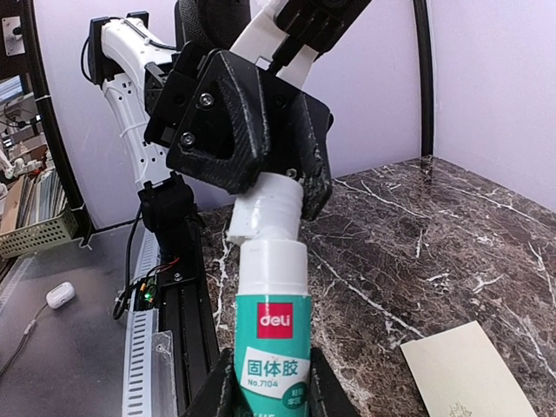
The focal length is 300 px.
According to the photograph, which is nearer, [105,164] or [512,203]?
[512,203]

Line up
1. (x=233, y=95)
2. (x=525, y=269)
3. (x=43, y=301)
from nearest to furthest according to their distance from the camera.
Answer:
(x=233, y=95), (x=525, y=269), (x=43, y=301)

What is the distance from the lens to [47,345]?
341 millimetres

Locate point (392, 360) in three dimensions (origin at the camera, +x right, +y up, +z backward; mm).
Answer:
(134, -167, -280)

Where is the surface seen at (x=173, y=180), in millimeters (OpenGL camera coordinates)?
(-156, 46, -461)

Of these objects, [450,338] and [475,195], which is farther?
[475,195]

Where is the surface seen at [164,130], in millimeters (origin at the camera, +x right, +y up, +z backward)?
(-60, 45, -159)

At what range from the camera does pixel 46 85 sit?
505mm

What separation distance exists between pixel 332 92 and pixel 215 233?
0.45m

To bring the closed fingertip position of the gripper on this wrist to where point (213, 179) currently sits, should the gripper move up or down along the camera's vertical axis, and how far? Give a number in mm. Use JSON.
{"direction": "up", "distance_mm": 63}

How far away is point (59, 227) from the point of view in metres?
0.62

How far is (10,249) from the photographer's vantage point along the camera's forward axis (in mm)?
600

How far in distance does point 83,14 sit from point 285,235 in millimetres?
717

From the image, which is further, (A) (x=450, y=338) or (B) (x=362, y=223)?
(B) (x=362, y=223)

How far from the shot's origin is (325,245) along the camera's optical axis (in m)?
0.50

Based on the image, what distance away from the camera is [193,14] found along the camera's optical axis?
181 millimetres

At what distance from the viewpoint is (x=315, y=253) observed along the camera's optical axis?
1.584 feet

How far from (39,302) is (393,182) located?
2.690 feet

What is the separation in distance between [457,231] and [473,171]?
358 mm

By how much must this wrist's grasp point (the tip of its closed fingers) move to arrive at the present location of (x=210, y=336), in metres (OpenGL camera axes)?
(-0.076, -0.111, -0.260)

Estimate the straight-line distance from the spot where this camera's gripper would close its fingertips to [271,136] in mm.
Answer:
113

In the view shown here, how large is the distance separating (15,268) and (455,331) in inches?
36.09

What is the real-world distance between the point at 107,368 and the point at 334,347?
28.9 centimetres

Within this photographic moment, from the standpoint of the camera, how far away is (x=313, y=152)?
0.11 meters

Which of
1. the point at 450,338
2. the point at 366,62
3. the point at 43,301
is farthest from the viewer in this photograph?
the point at 366,62

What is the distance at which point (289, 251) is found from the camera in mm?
86

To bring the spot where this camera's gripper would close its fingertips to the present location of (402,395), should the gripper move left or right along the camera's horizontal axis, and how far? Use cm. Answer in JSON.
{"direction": "right", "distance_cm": 13.3}
